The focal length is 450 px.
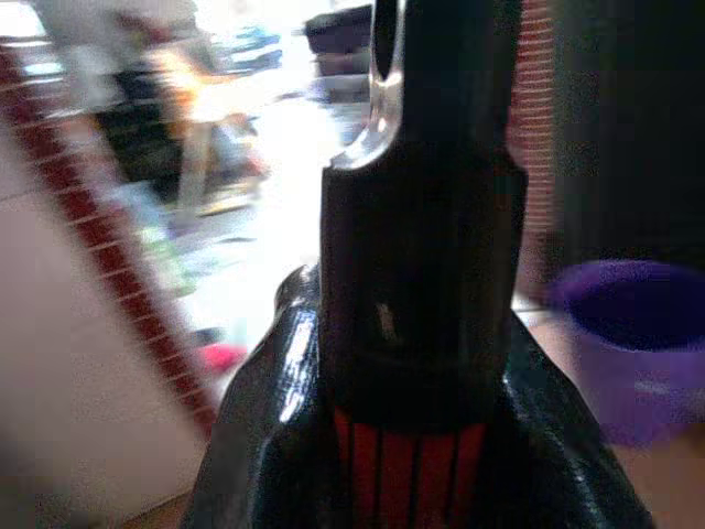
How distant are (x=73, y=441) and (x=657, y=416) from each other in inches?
45.22

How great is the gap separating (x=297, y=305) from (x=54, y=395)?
99.4cm

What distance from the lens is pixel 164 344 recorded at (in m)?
0.875

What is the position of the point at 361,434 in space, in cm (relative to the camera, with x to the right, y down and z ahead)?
(0.1, 2.3, 5.9)

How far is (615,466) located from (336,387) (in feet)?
0.118

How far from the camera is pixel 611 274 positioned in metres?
0.927

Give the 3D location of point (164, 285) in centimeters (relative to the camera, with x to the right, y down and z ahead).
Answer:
(-36.6, 4.8, 84.5)

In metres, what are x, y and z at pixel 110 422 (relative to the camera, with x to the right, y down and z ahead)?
(-0.506, 0.333, 0.907)

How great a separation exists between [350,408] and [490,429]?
0.019 meters

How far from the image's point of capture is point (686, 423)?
3.045 ft

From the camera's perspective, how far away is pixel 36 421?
2.799 feet

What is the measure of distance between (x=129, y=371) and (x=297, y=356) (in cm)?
94.8

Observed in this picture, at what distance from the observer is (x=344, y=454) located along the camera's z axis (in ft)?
0.199

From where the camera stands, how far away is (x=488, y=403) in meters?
0.058

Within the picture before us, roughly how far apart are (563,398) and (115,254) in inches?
33.61

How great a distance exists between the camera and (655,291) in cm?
91.4

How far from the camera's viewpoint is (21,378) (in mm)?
814

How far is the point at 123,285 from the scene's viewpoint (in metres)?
0.808
